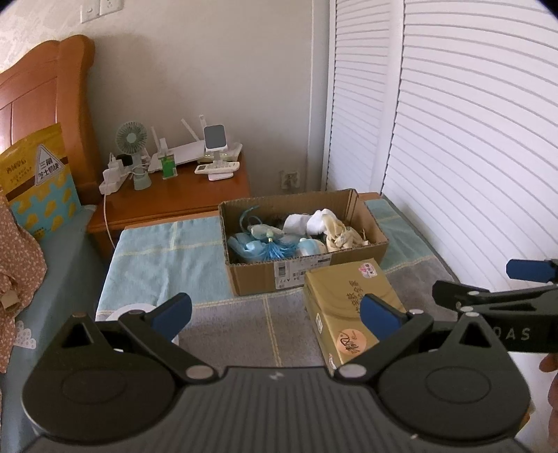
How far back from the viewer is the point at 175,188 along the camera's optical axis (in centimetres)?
72.2

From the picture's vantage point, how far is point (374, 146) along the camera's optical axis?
2.141 feet

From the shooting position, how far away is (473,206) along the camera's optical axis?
32.3cm

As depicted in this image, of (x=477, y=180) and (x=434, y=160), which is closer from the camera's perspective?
(x=477, y=180)

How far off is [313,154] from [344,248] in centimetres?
77.1

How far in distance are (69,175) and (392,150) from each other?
0.928 meters

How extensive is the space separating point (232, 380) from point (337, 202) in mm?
421

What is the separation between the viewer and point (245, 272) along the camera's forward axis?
0.321m

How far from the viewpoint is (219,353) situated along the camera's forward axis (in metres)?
0.289

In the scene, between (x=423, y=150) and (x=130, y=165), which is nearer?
(x=423, y=150)

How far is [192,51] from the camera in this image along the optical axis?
714 millimetres

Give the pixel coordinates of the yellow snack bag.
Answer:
[38, 181]

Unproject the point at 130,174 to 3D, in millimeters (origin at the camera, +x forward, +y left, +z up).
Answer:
(812, 523, 216)

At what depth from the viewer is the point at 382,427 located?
3.9 centimetres

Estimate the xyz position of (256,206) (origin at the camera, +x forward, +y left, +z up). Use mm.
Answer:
(421, 33, 46)

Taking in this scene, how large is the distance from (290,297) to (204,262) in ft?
0.502

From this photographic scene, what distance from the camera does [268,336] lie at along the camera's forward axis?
0.308 meters

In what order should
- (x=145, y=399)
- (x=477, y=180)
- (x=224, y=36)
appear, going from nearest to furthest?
(x=145, y=399)
(x=477, y=180)
(x=224, y=36)
